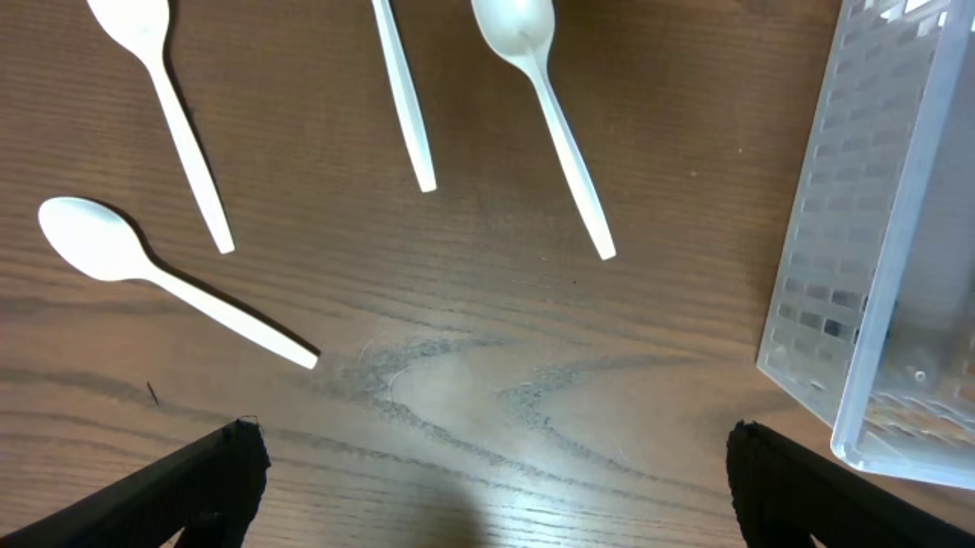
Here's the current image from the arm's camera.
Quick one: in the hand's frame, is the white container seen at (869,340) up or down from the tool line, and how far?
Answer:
1.4 inches down
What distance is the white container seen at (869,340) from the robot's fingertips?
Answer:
7.1 inches
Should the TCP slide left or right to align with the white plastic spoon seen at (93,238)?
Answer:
left
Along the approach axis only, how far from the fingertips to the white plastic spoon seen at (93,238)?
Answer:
6.9 inches
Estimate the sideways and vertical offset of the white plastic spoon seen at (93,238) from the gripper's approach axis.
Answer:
8.4 inches to the left, 1.0 inches down
